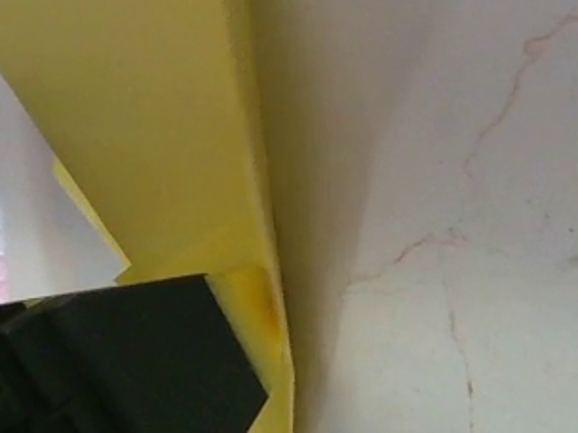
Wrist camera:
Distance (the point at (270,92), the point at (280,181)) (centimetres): 2.5
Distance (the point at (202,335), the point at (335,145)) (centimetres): 5.7
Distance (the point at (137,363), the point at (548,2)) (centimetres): 11.3
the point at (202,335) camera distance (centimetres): 17.9
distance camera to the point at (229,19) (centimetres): 20.7
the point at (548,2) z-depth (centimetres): 12.9
